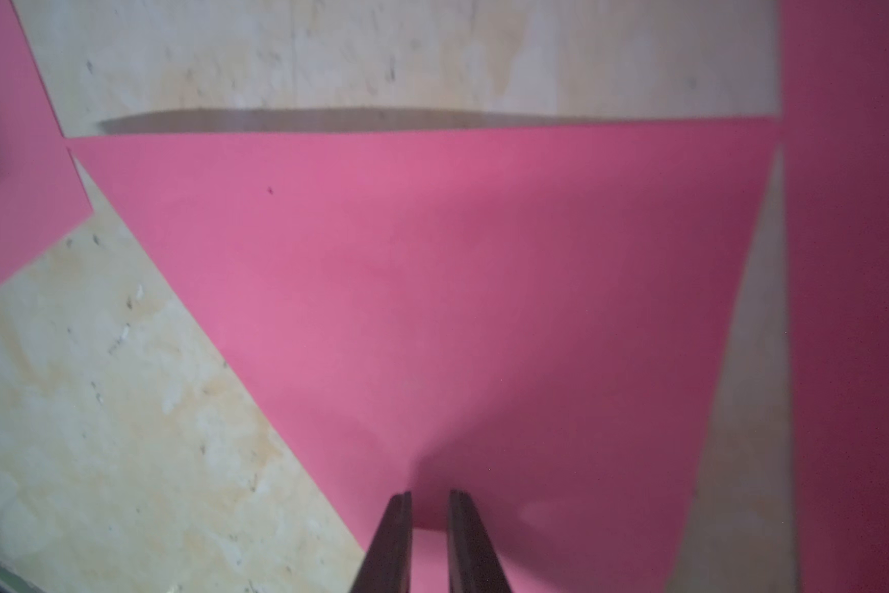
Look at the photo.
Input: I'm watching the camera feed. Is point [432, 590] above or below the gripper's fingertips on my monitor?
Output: below
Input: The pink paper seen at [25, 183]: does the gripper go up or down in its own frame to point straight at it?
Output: up
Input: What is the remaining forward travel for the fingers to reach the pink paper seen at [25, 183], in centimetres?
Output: 7.3
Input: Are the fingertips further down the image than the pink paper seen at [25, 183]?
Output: yes
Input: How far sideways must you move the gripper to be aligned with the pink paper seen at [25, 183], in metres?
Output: left: 0.157
